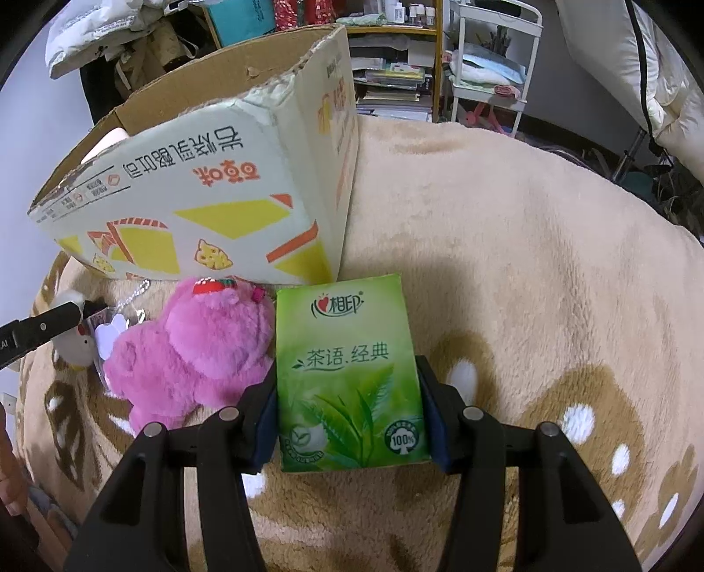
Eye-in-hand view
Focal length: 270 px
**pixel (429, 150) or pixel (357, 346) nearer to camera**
pixel (357, 346)

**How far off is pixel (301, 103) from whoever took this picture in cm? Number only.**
7

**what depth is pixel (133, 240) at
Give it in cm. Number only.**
12

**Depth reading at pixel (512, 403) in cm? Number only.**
12

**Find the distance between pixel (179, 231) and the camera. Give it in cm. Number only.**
11

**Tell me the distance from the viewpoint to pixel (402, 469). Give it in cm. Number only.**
11

